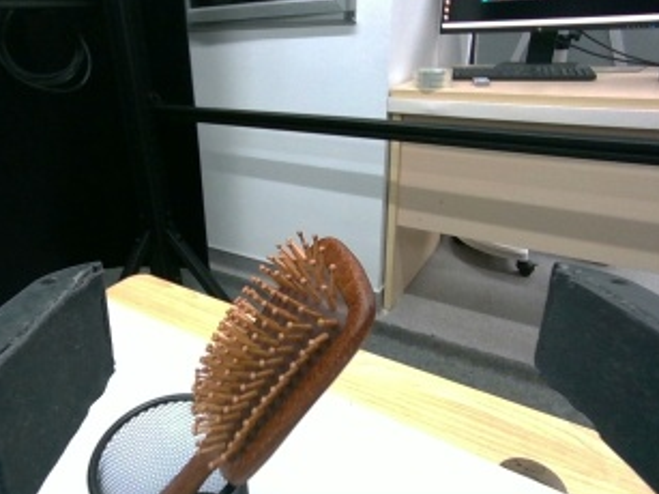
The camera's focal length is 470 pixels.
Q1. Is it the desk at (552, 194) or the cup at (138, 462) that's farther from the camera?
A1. Looks like the desk.

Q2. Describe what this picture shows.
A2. A brown wooden hairbrush stands in a black mesh holder on a table between two dark gripper fingers, with a desk, keyboard and monitor in the background.

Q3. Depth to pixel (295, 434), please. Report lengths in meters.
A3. Maybe 0.388 m.

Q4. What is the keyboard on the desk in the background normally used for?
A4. Typing on a computer.

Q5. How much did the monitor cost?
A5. Can't tell from the photo.

